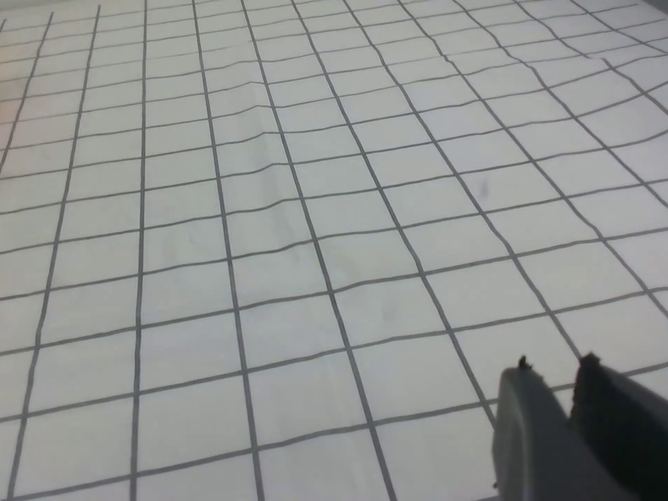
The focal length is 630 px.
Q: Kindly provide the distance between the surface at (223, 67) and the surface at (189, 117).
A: approximately 7.9 centimetres
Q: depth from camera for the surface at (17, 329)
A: approximately 30.8 centimetres
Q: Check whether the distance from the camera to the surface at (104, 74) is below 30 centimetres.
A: no
